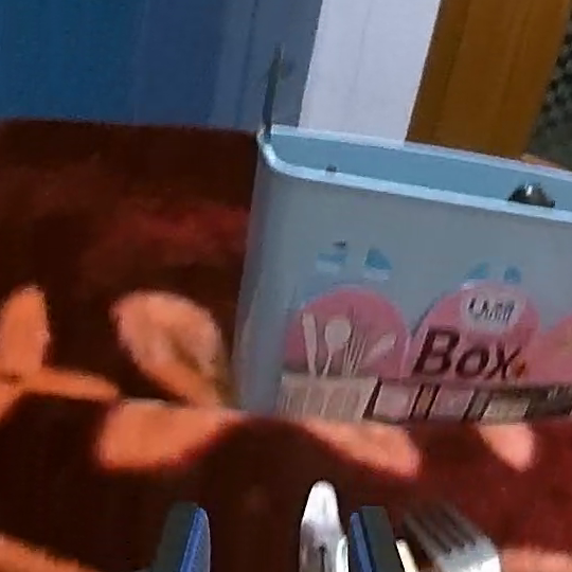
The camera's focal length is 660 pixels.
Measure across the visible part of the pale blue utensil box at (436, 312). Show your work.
Physical size: about 13.0 cm
Endpoints: (423, 420), (456, 150)
Size in pixels = sqrt((456 - 423)^2 + (420 - 150)^2) = 272 px
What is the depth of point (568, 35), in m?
1.305
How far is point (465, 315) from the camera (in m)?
0.267
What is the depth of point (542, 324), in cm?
27.9
